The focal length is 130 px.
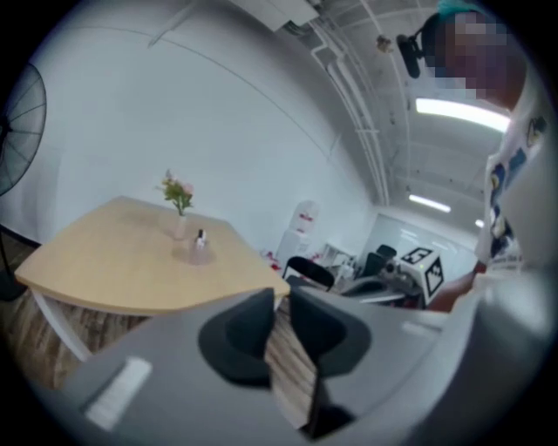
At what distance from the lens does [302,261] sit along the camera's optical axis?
108.7 centimetres

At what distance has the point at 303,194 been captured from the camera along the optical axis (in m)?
1.92

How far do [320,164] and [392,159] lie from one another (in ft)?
9.04

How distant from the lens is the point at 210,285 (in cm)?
40.5

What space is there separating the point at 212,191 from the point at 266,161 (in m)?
0.67

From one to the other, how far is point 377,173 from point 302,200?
87.32 inches

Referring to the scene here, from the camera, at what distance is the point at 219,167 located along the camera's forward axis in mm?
1098

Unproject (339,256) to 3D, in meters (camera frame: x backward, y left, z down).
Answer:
(-3.705, -1.801, 1.025)

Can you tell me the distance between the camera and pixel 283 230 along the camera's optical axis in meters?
1.89

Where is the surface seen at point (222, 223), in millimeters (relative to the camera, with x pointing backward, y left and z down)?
(-1166, 534, 6)

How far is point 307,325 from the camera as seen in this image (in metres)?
0.07

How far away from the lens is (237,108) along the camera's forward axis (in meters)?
0.98

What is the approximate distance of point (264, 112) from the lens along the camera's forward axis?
1155 mm

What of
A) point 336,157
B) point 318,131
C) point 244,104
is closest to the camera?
point 244,104

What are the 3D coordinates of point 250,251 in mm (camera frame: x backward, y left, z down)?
(-843, 194, 189)

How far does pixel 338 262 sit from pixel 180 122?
15.030ft

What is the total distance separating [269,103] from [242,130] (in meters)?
0.48

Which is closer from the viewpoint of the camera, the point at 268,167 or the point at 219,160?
the point at 219,160

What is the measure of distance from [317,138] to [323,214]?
1.32 m

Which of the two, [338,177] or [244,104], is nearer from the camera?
[244,104]

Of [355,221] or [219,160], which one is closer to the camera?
[219,160]

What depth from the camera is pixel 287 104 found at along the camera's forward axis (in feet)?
4.14

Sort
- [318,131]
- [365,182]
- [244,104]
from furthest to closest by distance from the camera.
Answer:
[365,182] → [318,131] → [244,104]
